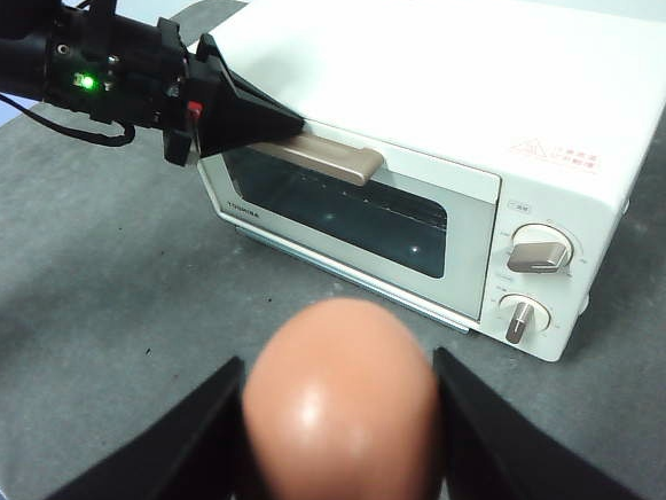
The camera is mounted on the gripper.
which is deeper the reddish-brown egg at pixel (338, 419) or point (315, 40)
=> point (315, 40)
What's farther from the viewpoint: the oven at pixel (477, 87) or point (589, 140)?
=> the oven at pixel (477, 87)
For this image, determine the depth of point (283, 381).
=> 3.7 inches
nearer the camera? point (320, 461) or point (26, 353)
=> point (320, 461)
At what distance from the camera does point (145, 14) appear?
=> 40.2 inches
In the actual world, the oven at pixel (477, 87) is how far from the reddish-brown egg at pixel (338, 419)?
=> 12.6 inches
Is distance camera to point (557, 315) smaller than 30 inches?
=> yes
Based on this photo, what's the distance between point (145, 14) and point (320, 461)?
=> 44.2 inches
